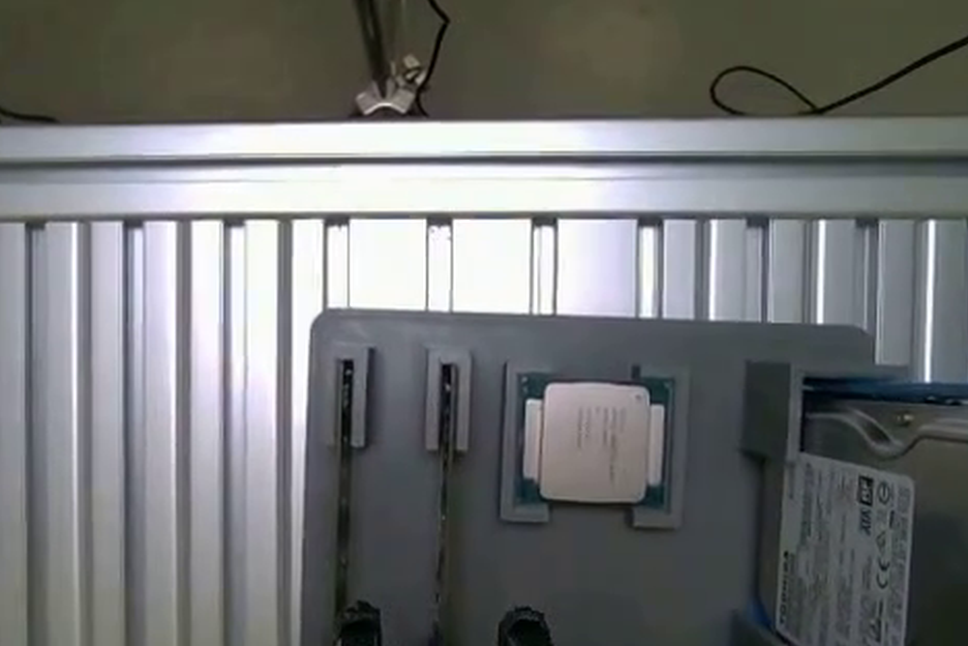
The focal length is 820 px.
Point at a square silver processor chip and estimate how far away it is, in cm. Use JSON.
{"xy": [596, 421], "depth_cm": 28.5}
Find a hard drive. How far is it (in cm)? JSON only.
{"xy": [900, 597], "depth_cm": 20.2}
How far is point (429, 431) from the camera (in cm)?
28.0
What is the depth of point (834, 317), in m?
0.30
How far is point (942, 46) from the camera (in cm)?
110.8
